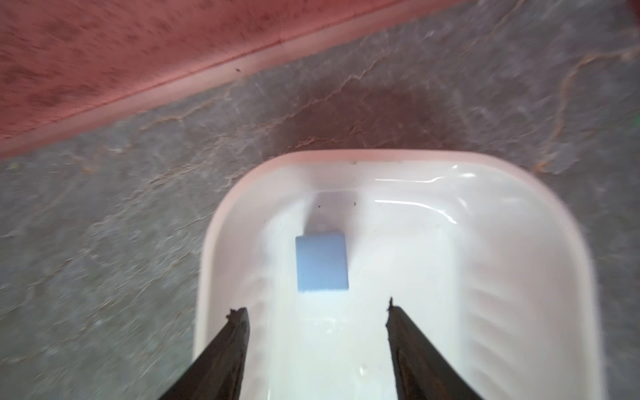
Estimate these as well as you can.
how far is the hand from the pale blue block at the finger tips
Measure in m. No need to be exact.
about 0.04m
